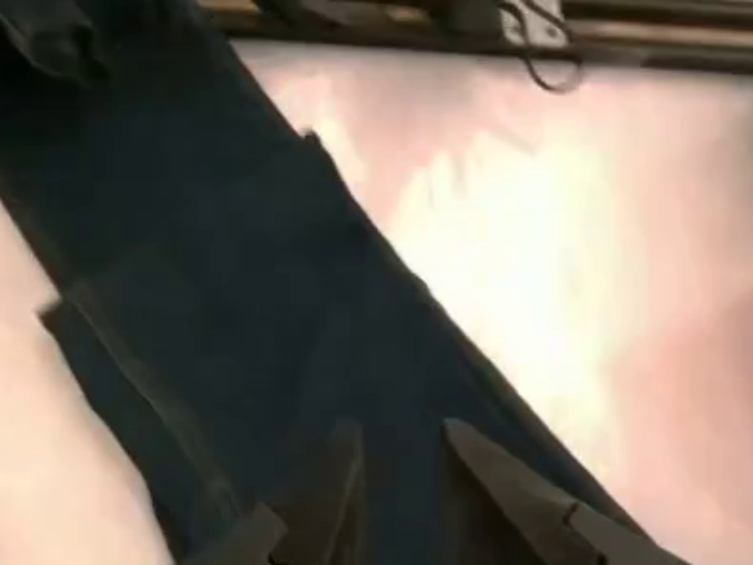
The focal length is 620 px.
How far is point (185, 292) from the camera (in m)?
0.401
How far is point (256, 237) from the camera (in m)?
0.415
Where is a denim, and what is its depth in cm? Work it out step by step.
Pixel: (244, 321)
Opposite edges: (100, 415), (356, 204)
Size in the image = √((356 − 100)² + (415 − 204)²) = 332 px
Physical size ≈ 21.9 cm
Depth = focal length × physical size / size in the image = 620 × 21.9 / 332 = 40.9 cm
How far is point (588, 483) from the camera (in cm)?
39.1
